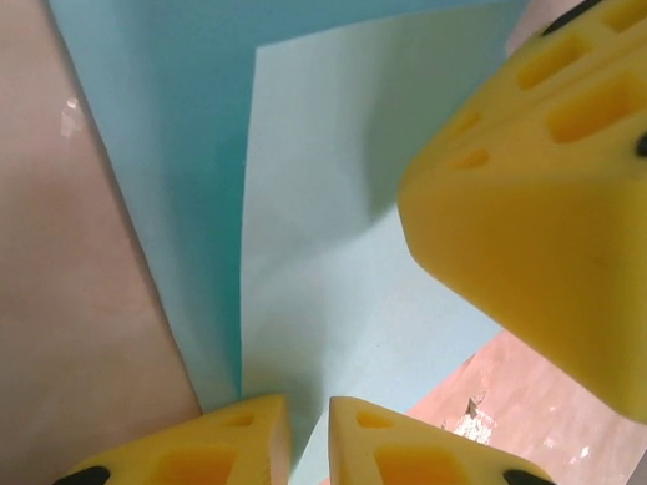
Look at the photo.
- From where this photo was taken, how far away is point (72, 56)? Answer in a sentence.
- It's 2.5 in away.
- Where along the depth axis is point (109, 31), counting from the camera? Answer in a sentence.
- The camera is 2.6 in from point (109, 31).
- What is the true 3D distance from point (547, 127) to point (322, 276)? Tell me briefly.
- Estimated: 1.9 in.
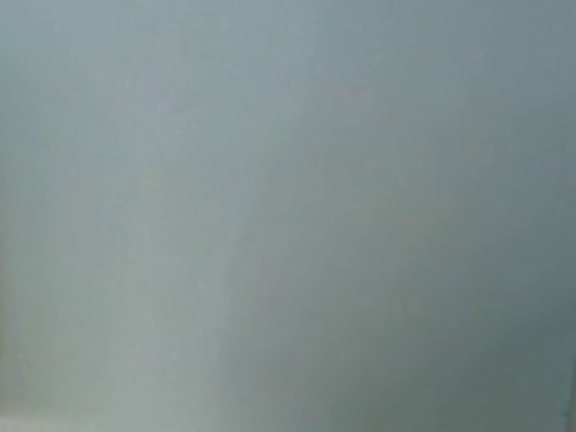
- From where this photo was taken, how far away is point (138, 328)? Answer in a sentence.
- It's 3.5 in away.
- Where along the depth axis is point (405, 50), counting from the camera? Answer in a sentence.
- The camera is 2.9 in from point (405, 50).
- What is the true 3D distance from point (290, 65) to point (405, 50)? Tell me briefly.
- Estimated: 0.4 in.
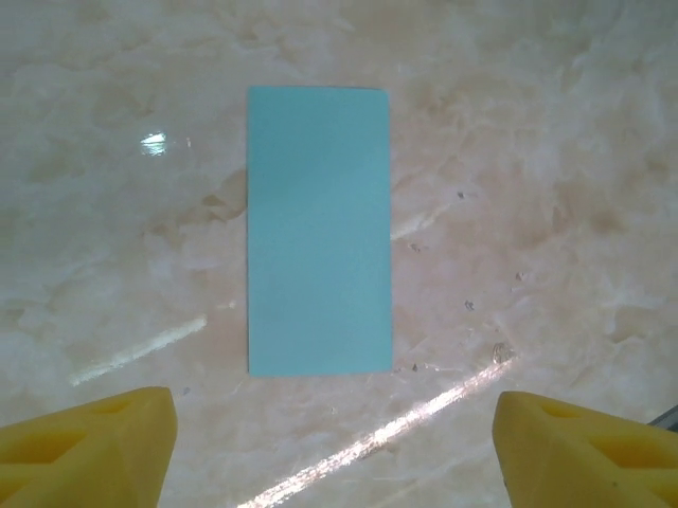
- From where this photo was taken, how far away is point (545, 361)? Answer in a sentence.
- It's 12.0 in away.
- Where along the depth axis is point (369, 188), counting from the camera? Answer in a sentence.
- The camera is 11.4 in from point (369, 188).
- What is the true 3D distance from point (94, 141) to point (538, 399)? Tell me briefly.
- Estimated: 10.9 in.
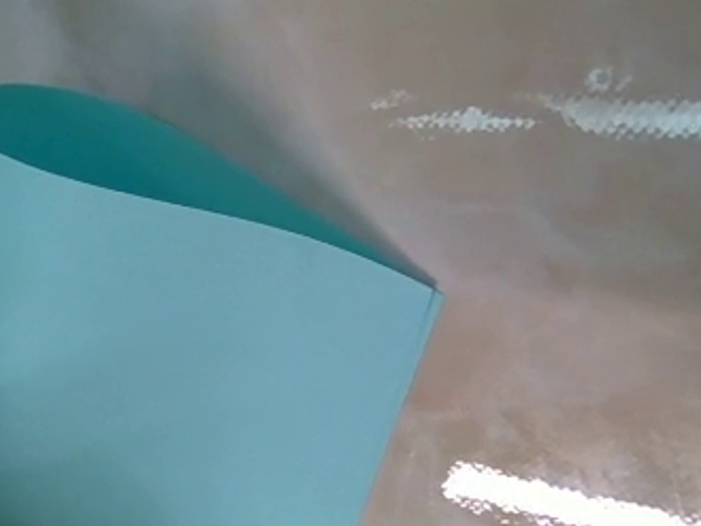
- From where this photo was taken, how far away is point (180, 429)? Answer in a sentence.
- It's 6.0 in away.
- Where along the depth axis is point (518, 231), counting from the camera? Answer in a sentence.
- The camera is 4.7 in from point (518, 231).
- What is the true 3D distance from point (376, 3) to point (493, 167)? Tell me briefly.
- Estimated: 1.2 in.
